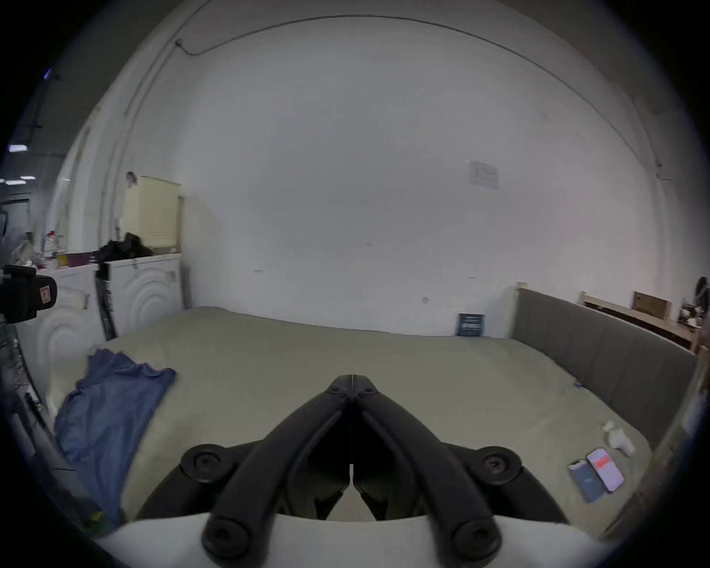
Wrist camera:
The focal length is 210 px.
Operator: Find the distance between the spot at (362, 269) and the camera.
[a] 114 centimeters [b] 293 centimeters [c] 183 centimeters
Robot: a
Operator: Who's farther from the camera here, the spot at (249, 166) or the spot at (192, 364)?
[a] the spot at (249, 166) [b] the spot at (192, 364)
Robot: a
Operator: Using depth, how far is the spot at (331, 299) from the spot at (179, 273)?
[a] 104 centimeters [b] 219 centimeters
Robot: a
